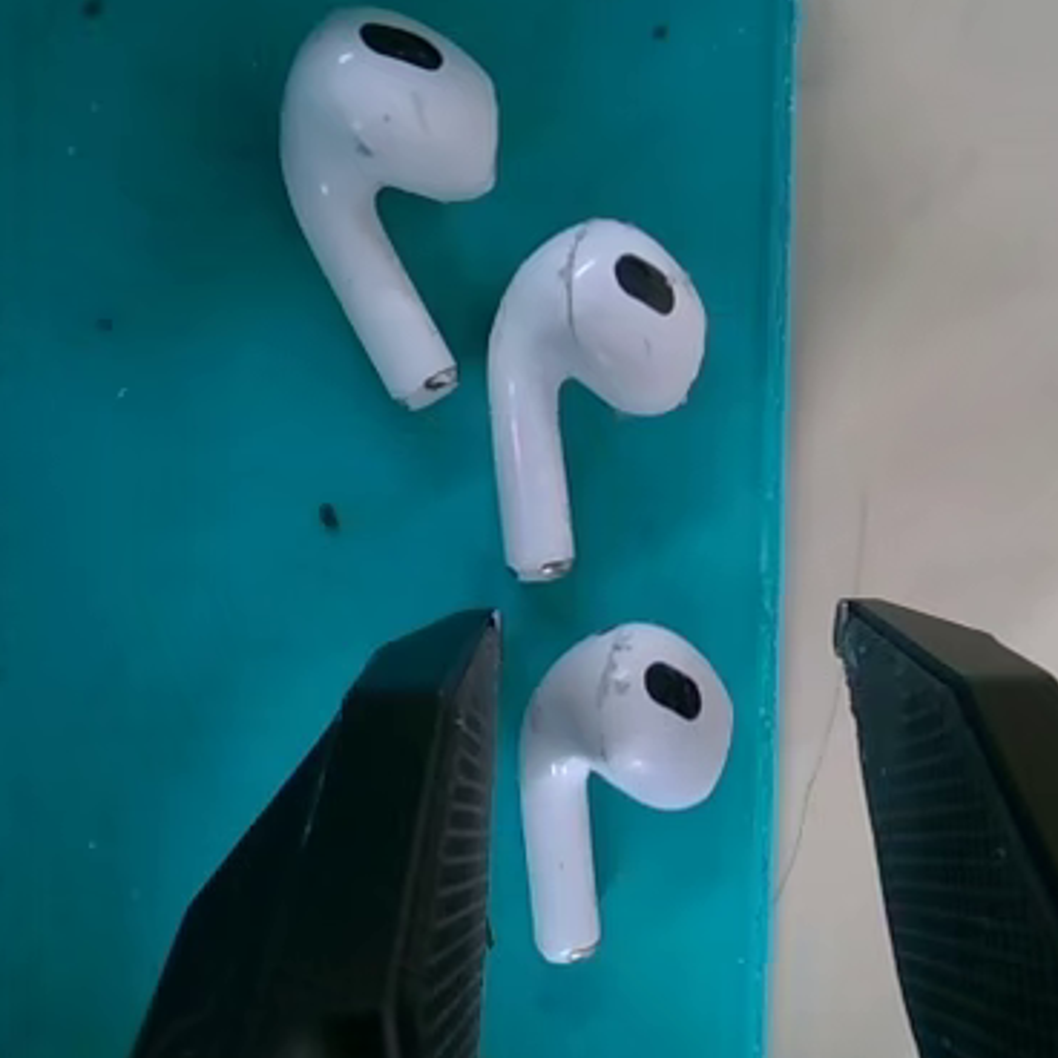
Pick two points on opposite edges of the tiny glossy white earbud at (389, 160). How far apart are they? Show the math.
Real span ≈ 3.6 cm
Edges: (389, 12), (389, 392)
Span in pixels = 392 - 12 = 380 px
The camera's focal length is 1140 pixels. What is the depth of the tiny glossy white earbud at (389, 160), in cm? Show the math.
Distance = focal length × real span / span in pixels = 1140 × 3.6 / 380 = 10.8 cm
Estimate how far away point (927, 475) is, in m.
0.14
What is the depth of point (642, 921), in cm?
12.6
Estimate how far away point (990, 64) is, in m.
0.13
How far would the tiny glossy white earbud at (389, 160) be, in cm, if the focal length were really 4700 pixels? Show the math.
Distance = focal length × real span / span in pixels = 4700 × 3.6 / 380 = 44.5 cm
